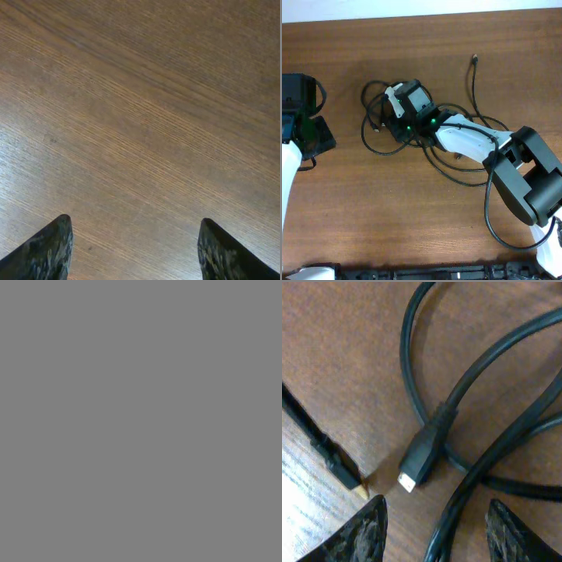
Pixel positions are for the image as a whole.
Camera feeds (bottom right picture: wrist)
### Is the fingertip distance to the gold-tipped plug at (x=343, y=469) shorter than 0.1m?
yes

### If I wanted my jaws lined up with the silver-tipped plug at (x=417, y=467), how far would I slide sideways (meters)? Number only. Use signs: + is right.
-0.010

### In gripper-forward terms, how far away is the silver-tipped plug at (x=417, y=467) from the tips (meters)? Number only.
0.026

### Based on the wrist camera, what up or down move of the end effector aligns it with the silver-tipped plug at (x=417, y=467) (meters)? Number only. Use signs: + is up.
0.003

